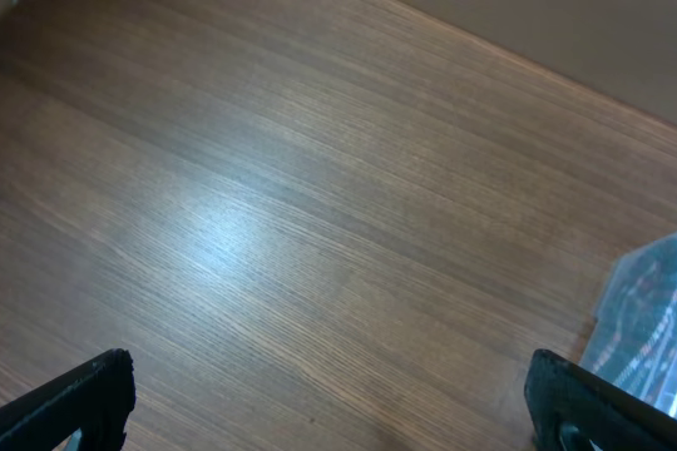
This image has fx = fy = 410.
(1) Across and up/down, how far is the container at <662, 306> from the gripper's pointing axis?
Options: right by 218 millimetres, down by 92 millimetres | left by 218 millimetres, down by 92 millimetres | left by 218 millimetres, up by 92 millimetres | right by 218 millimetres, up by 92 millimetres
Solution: right by 218 millimetres, down by 92 millimetres
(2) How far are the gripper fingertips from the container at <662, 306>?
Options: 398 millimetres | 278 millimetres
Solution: 278 millimetres
